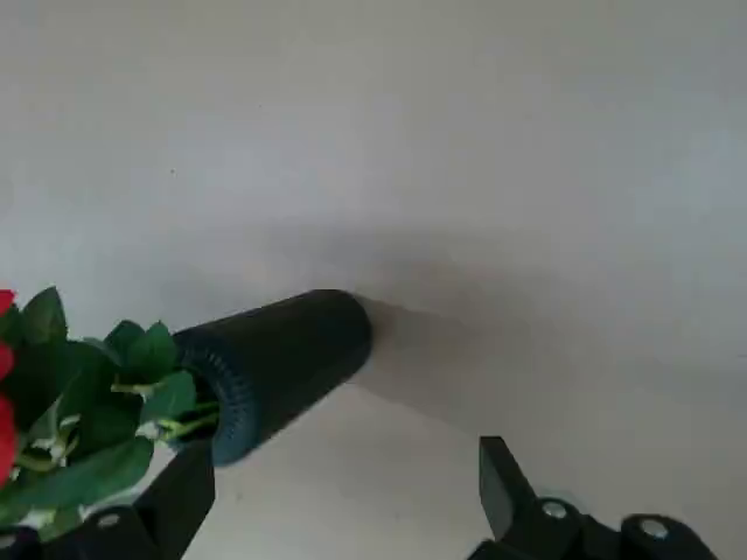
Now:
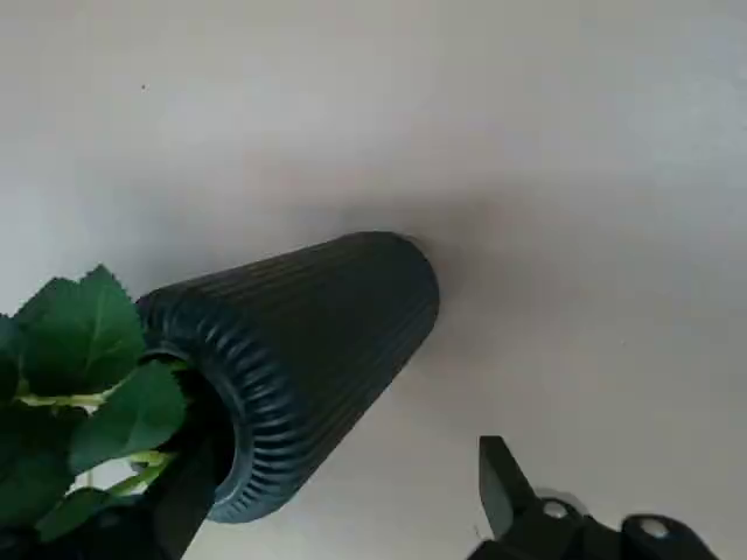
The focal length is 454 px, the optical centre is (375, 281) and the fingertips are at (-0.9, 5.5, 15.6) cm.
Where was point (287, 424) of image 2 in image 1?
[251, 410]
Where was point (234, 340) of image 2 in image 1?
[223, 359]
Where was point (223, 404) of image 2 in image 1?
[215, 396]
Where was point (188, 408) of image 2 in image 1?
[197, 398]
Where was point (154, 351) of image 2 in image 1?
[180, 365]
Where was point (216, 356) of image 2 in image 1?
[213, 369]
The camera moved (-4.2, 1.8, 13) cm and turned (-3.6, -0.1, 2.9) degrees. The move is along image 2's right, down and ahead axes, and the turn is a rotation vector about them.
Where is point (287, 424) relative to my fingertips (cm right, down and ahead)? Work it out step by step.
Same point in image 1: (251, 410)
Lens distortion: small
Corrected for the turn = (251, 410) rotated by (3.6, 0.1, -2.9) degrees = (260, 386)
Disparity in y = 386 - 424 = -38 px
Pixels from centre = 386 - 281 = 105 px
Depth = (focal length * move down - pixels from centre * move ahead) / disparity = (454 * 1.8 - 105 * 13) / (-38) = (817.2 - 1365) / (-38) = -547.8 / (-38) = 14.4 cm
Right of the camera = (x - centre x) * depth / focal length = (287 - 375) * 14.4 / 454 = -2.8 cm
Down from the camera = (y - centre y) * depth / focal length = (424 - 281) * 14.4 / 454 = 4.5 cm
From the fingertips = (right, down, depth) - fingertips = (-2.8, 4.5, 14.4) - (-0.9, 5.5, 15.6) = (-1.9, -1.0, -1.2) cm
Would closing now pinch that exact spot? maybe
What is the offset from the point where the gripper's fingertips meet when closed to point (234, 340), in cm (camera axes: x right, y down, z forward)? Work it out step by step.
Same point in image 1: (223, 359)
Lens distortion: small
Corrected for the turn = (223, 359) rotated by (3.6, 0.1, -2.9) degrees = (229, 337)
Disparity in x = 229 - 234 = -5 px, too small to triangulate
Depth ≈ 14.5 cm
Right of the camera = (x - centre x) * depth / focal length = (234 - 375) * 14.5 / 454 = -4.5 cm
Down from the camera = (y - centre y) * depth / focal length = (340 - 281) * 14.5 / 454 = 1.9 cm
From the fingertips = (right, down, depth) - fingertips = (-4.5, 1.9, 14.5) - (-0.9, 5.5, 15.6) = (-3.6, -3.6, -1.1) cm
Would closing now pinch that exact spot? no
